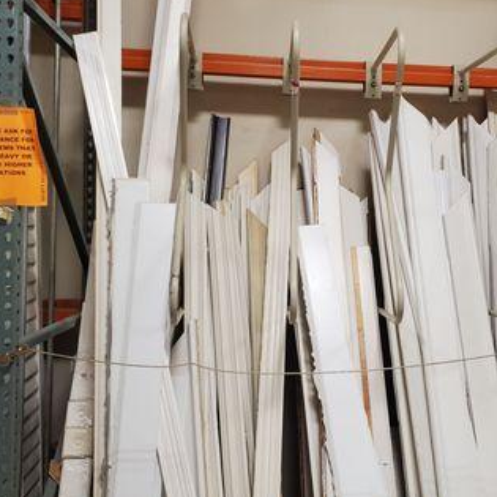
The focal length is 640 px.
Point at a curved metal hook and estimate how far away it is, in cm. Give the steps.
Location: (292, 156)
Opposite edges: (292, 321), (295, 21)
Size in the image = √((295 − 292)² + (321 − 21)²) = 300 px
Physical size ≈ 65.6 cm
Depth = focal length × physical size ÷ size in the image = 640 × 65.6 ÷ 300 = 139.9 cm
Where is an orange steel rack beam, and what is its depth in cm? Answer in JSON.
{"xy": [272, 65], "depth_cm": 185.2}
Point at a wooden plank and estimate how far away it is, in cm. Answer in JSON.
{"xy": [376, 374], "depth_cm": 171.9}
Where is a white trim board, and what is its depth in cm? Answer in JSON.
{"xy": [439, 344], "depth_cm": 167.3}
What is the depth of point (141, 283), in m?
1.504
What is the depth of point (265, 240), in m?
1.750
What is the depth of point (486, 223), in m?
1.862
